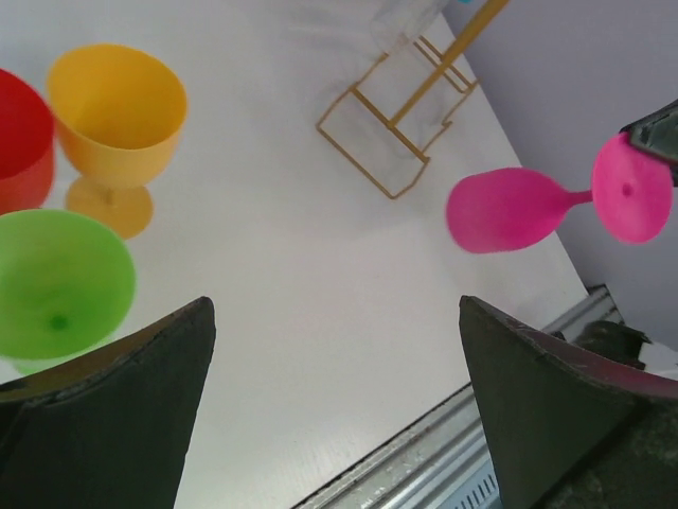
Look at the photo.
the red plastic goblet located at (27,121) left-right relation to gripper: Left.
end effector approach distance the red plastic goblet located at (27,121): 6 in.
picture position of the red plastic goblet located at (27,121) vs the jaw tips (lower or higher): Higher.
